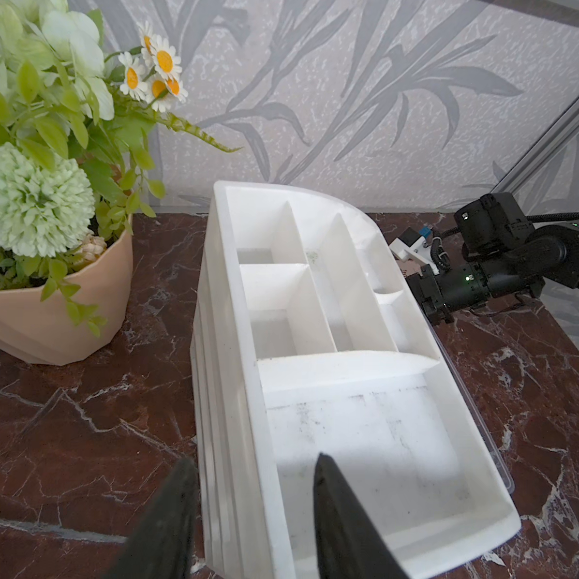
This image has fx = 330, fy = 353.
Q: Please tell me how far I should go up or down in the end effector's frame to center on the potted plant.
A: 6.2 cm up
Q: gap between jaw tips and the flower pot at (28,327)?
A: 28.3 cm
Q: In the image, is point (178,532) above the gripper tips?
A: no
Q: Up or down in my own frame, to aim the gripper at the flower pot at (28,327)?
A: down
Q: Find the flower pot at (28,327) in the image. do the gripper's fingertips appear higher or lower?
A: lower
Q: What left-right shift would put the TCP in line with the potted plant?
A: 13.8 cm to the left
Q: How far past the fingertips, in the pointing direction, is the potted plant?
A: 12.2 cm
